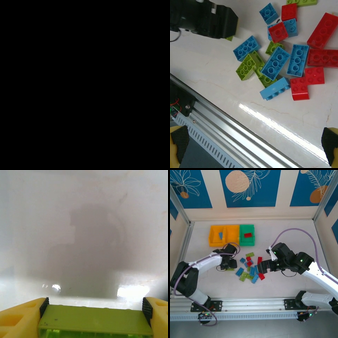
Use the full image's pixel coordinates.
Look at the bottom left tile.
How far away is the lime brick near (93, 321) from the hand's fingertips in mm? Roughly is fine. Answer in a sentence. Answer: That's about 18 mm.
